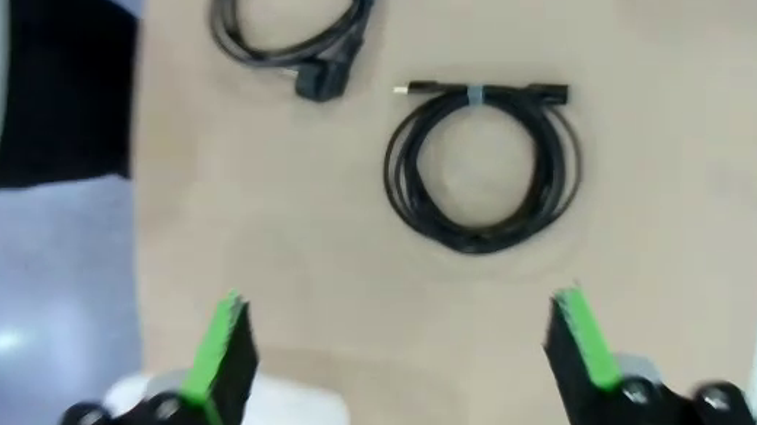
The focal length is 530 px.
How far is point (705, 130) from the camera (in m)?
0.383
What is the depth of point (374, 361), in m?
0.442
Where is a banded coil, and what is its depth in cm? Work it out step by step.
Position in the image: (479, 168)
Endpoints: (383, 166), (579, 171)
Size in pixels = sqrt((579 - 383)**2 + (171 - 166)**2) = 196 px
Physical size ~ 16.0 cm
Depth = focal length * physical size / size in pixels = 530 * 16.0 / 196 = 43.3 cm
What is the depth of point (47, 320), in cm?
164.9
